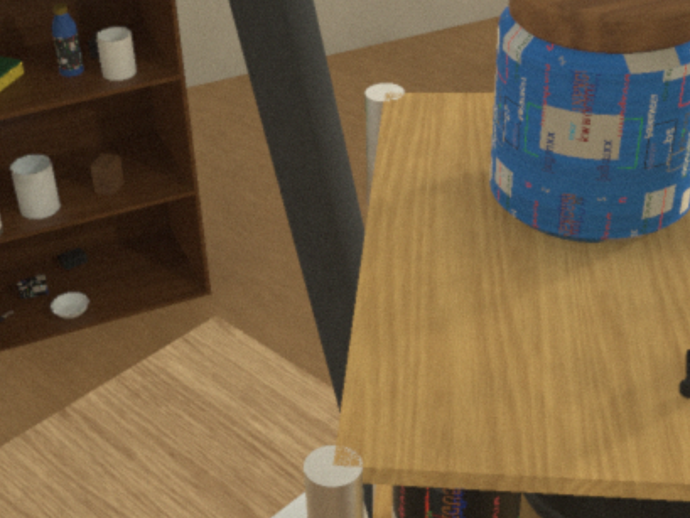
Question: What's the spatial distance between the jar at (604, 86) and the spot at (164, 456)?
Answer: 834 millimetres

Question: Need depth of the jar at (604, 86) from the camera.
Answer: 440 millimetres

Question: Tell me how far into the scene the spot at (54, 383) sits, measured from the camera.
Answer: 2666 millimetres

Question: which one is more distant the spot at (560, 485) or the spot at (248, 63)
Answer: the spot at (248, 63)

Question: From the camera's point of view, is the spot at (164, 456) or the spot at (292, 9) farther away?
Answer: the spot at (164, 456)

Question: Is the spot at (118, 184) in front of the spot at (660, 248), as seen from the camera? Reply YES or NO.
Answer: NO

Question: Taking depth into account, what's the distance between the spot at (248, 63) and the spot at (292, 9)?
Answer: 45 millimetres

